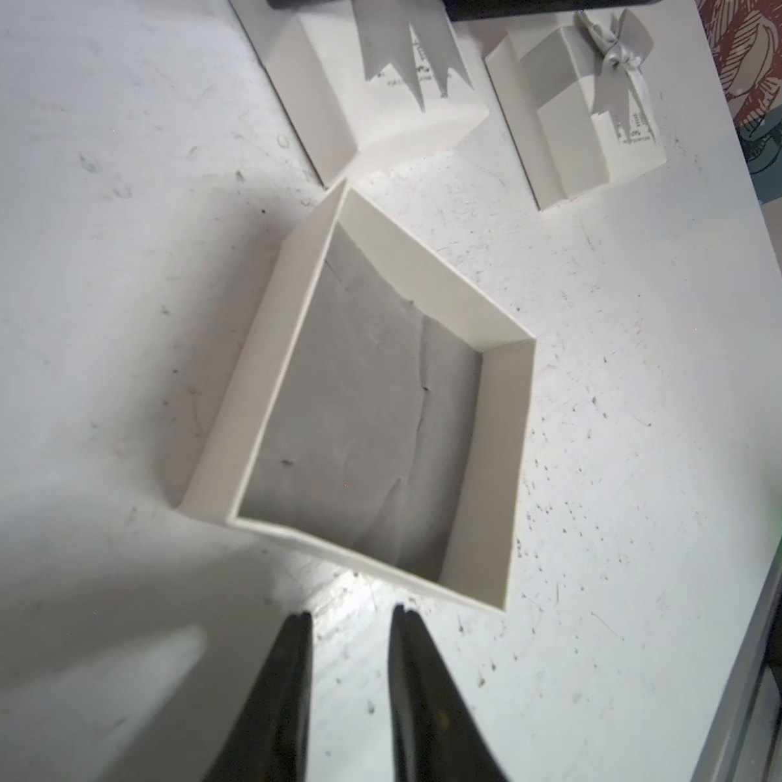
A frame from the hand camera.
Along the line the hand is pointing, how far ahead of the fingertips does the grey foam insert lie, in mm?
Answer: 31
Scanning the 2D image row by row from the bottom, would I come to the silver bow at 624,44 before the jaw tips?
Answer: no
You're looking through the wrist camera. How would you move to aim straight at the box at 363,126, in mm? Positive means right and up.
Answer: (4, 92)
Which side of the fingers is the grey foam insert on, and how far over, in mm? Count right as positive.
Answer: 2
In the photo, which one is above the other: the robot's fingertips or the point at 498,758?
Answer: the robot's fingertips
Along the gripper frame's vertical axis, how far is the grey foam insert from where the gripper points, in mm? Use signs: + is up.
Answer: 18
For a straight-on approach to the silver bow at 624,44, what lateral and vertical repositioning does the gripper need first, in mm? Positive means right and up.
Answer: (121, 125)
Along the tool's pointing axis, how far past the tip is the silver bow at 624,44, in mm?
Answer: 173
